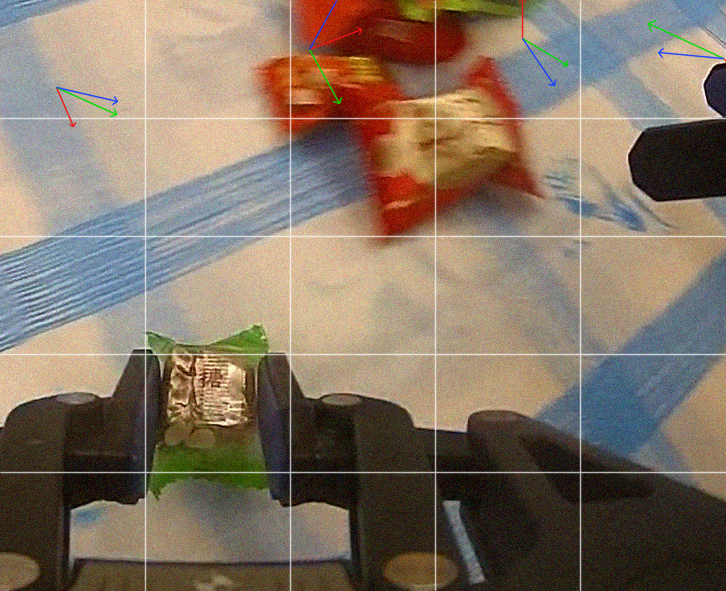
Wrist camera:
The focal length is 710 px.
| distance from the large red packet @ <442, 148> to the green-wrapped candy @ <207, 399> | 10.9cm |
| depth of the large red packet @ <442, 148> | 21.1cm |
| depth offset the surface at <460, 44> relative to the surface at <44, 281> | 6.2cm |
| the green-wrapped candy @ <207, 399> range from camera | 14.4cm |
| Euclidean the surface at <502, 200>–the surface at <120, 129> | 13.0cm |
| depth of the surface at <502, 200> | 24.0cm |
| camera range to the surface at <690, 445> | 21.7cm |
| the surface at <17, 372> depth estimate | 17.2cm |
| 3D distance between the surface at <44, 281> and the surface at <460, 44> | 16.5cm |
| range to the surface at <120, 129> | 21.4cm |
